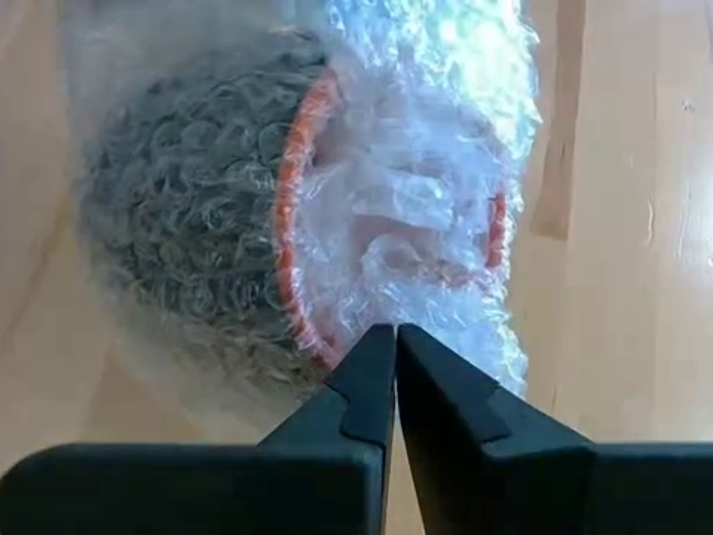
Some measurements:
camera to the spot at pixel <606, 390> distance pls
Roughly is fine. -> I'd say 0.19m.
I need to know: is the spot at pixel <602, 162> over 0.38m from the camera? -> no
is the spot at pixel <688, 476> more distant from the lens than the spot at pixel <556, 73> -> no
How far does the spot at pixel <557, 391> lie from the point of view of this shot? Roughly is fine. -> I'd estimate 0.19m.
what is distance of the spot at pixel <652, 338> to the camera
Roughly is fine. -> Roughly 0.20m.
depth of the spot at pixel <562, 296>
Roughly is fine. -> It's 0.20m away.
Any idea how far the spot at pixel <556, 73> is from the spot at pixel <557, 391>? Roughly is fine. -> Approximately 0.15m.
